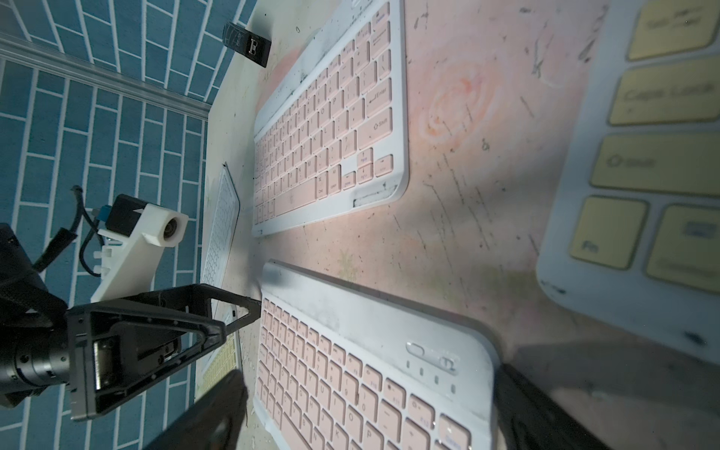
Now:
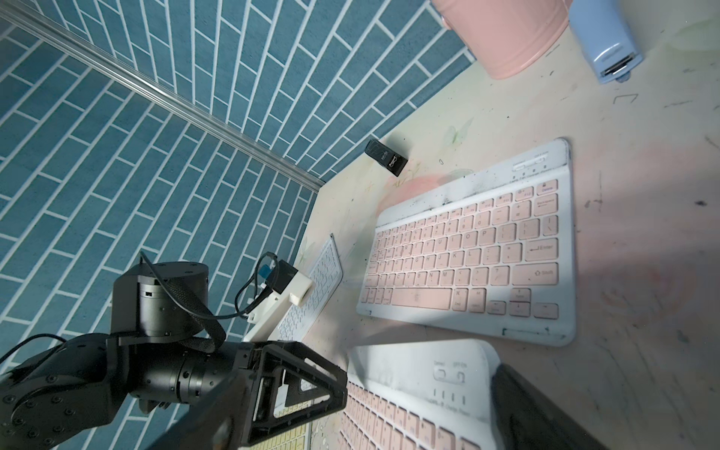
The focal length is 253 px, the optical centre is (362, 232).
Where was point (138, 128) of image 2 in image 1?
out of view
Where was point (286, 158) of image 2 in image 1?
[148, 81]
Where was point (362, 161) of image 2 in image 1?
[235, 62]
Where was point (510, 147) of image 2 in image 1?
out of view
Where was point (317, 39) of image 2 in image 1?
out of view
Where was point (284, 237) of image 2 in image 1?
[183, 182]
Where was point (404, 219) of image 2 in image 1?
[275, 116]
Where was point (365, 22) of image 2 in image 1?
out of view
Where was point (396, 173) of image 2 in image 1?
[263, 63]
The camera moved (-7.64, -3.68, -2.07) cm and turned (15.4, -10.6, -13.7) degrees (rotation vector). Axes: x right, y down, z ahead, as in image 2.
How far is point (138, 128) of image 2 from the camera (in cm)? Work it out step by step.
Match in image 1: out of view, so can't triangulate
Depth by eye ≈ 60.8 cm
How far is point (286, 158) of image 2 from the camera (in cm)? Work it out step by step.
Match in image 1: (148, 81)
Lens distortion: small, but non-square pixels can throw off triangulation
Depth by eye ≈ 75.9 cm
